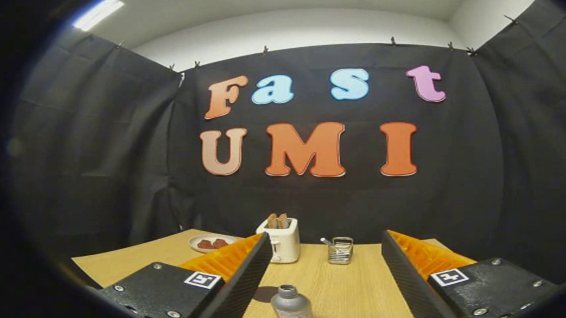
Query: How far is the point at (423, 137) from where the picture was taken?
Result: It's roughly 846 mm from the lens.
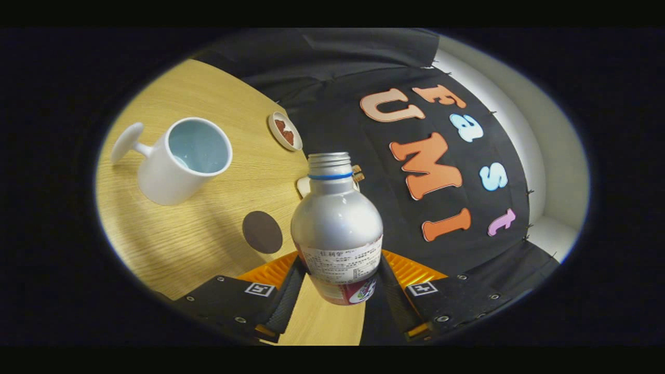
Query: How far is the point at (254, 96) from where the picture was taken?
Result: It's roughly 392 mm from the lens.
